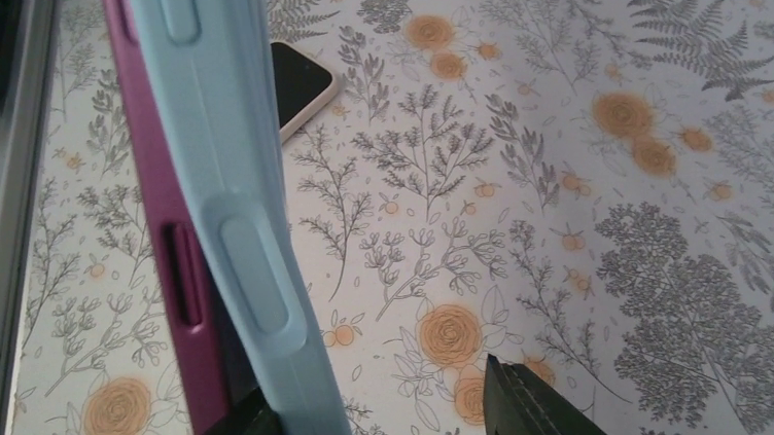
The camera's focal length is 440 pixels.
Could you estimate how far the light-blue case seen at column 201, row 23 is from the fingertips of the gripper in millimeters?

77 millimeters.

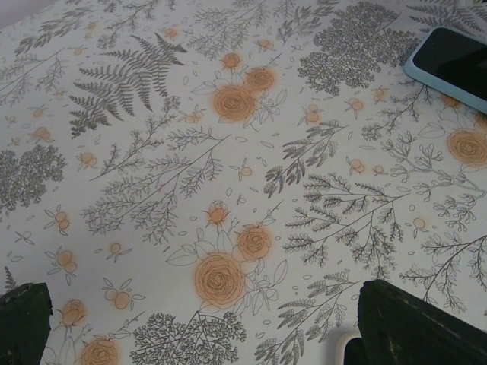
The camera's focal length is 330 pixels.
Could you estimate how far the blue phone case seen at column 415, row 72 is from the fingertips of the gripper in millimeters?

348 millimeters.

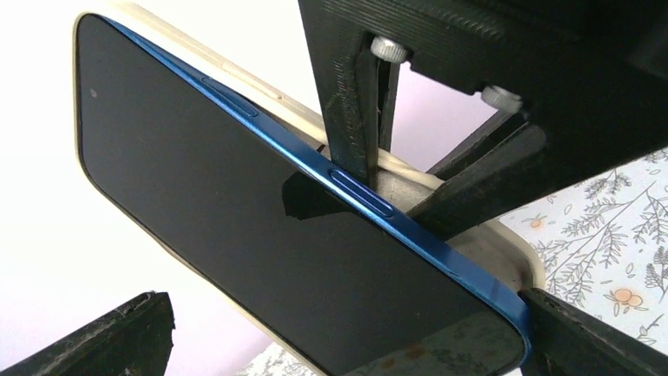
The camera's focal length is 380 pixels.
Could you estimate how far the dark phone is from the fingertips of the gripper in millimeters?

12 millimeters.

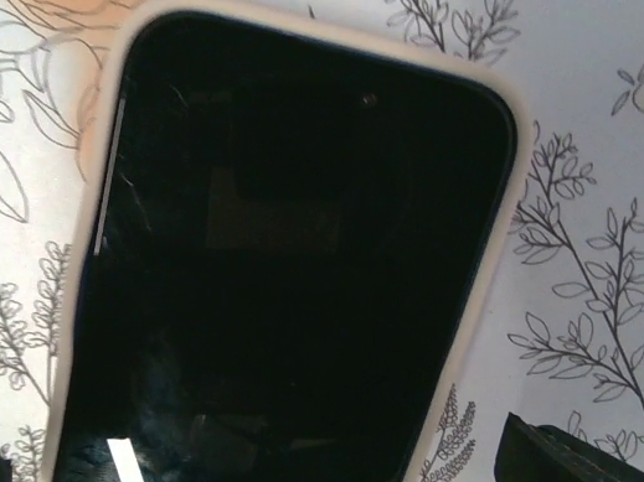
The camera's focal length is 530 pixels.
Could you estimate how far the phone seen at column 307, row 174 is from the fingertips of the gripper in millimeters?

54 millimeters.

